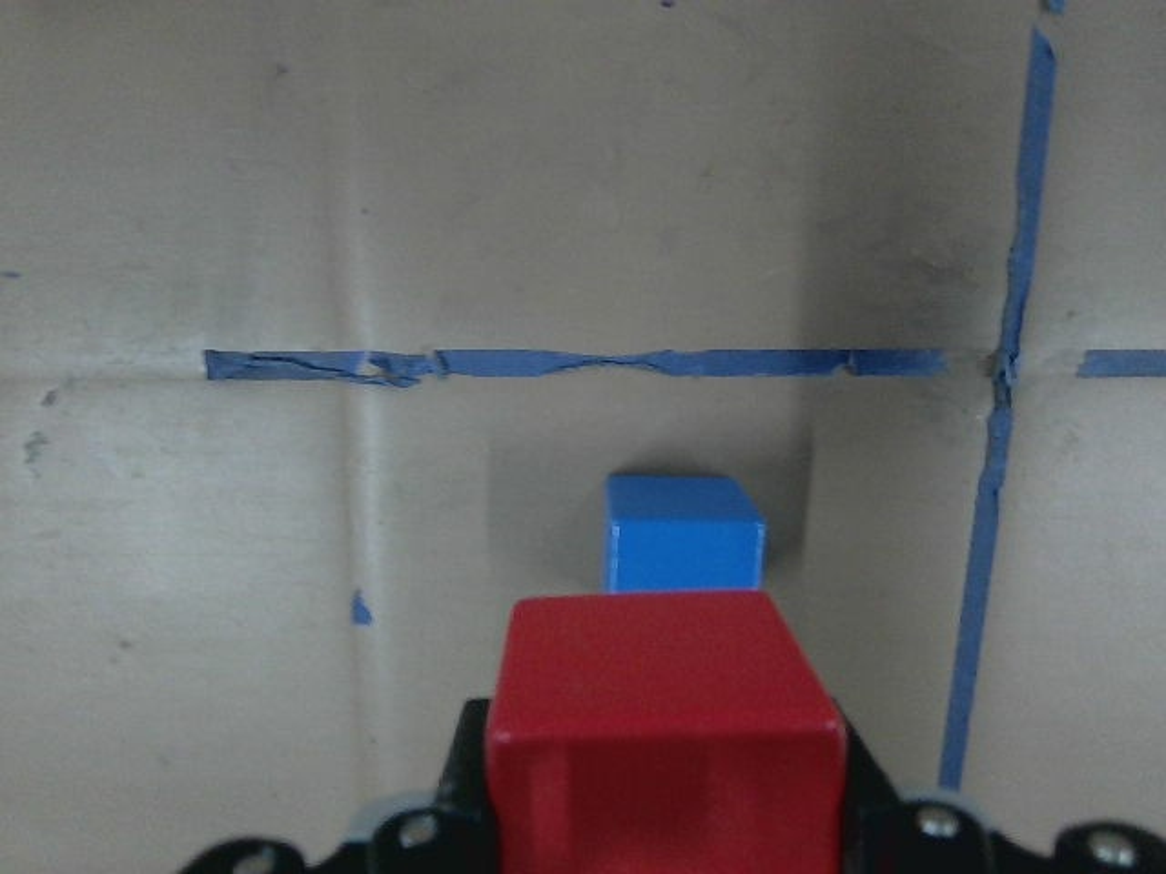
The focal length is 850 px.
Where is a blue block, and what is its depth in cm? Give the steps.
Position in the image: (682, 532)
Edges: (609, 534), (764, 534)
Size in the image = 764 - 609 = 155 px
Real size ~ 4.9 cm
Depth = focal length * real size / size in the image = 850 * 4.9 / 155 = 26.9 cm
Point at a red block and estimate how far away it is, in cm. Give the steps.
Position in the image: (665, 736)
Edges: (487, 732), (844, 732)
Size in the image = 844 - 487 = 357 px
Real size ~ 4.8 cm
Depth = focal length * real size / size in the image = 850 * 4.8 / 357 = 11.4 cm
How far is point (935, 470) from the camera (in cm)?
32.0
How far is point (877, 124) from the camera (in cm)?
28.9
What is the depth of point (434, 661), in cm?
33.4
